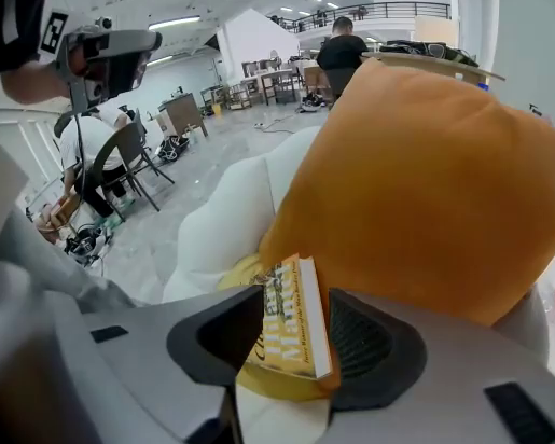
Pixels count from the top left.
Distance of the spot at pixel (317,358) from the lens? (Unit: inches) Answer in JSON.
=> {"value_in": 6.2}
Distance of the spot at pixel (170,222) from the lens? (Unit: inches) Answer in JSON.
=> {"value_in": 42.0}
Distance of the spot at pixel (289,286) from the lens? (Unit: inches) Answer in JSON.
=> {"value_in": 8.6}
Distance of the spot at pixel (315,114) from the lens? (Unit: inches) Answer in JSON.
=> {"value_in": 85.2}
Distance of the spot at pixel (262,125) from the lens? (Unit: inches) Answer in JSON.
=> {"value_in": 83.0}
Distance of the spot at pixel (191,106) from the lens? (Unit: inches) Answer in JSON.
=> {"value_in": 79.2}
